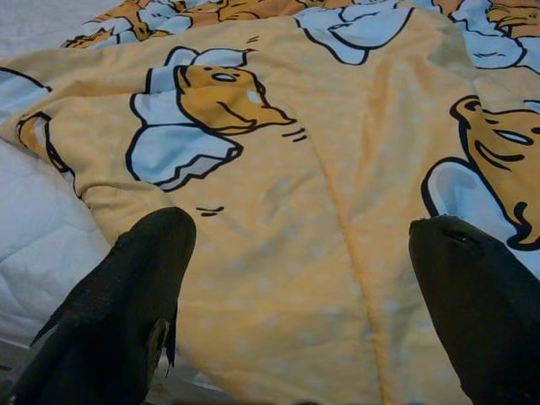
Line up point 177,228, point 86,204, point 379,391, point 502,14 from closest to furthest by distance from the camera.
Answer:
point 177,228, point 379,391, point 86,204, point 502,14

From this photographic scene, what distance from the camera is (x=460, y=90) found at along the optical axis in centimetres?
33.0

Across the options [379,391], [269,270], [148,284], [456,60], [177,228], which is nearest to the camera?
[148,284]

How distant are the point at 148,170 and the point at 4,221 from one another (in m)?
0.169

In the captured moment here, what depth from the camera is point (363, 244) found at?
0.932ft

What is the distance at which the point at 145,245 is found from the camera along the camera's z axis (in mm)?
75

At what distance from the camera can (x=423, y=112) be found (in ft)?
1.111

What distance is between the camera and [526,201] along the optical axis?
0.268m

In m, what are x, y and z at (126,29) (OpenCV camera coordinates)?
(-0.301, -0.361, 0.696)

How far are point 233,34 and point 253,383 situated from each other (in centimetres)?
50.4

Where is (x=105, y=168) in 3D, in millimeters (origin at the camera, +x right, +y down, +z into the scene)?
(-168, -37, 341)

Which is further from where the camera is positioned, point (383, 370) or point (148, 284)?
point (383, 370)

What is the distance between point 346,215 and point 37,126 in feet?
1.152

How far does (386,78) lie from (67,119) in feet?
1.180

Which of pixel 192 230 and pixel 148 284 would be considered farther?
pixel 192 230

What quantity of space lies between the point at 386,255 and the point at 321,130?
0.561 feet

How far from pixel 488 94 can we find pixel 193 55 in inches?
15.63

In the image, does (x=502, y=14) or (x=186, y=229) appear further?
(x=502, y=14)

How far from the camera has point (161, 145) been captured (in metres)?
0.371

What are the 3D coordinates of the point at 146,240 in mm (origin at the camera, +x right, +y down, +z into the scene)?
(-28, 8, 77)

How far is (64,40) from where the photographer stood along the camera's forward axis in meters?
0.741

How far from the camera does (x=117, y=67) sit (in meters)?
0.500

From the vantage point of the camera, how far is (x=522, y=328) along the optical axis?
60 millimetres
